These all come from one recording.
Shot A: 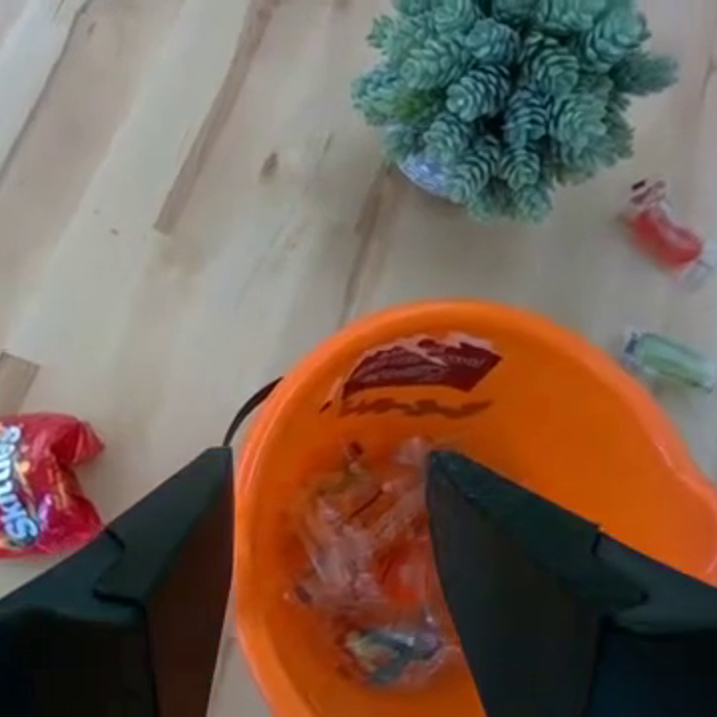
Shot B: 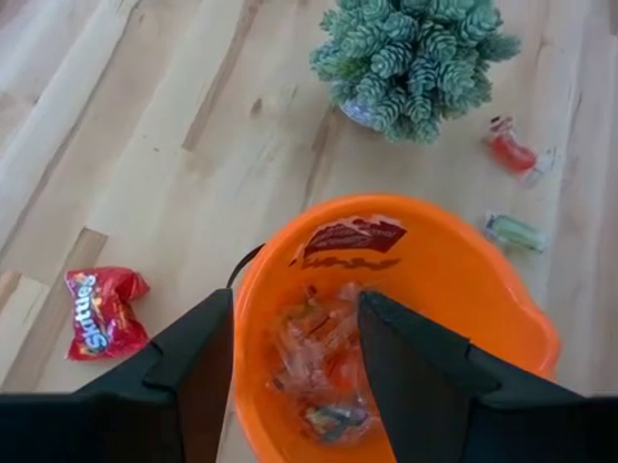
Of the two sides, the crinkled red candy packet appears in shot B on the left.
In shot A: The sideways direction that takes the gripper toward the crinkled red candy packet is left.
